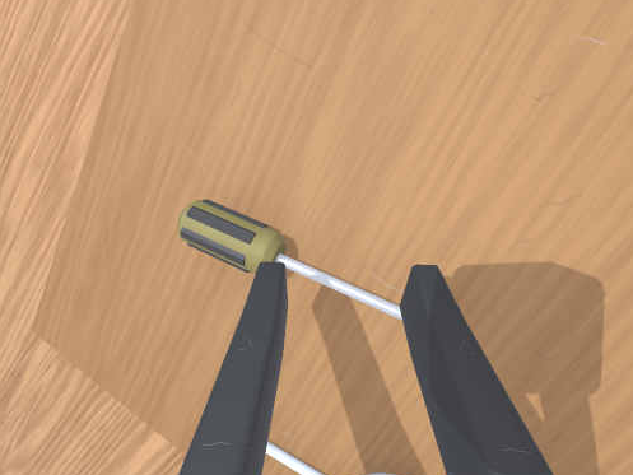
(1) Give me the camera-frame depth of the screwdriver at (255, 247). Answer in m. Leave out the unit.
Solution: 0.122
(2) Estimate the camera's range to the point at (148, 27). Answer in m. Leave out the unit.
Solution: 0.143
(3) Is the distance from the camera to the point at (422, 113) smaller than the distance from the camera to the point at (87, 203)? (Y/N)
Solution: Y
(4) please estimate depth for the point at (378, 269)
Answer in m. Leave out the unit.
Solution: 0.130
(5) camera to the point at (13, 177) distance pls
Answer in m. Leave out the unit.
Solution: 0.180
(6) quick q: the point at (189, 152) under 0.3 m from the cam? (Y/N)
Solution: Y
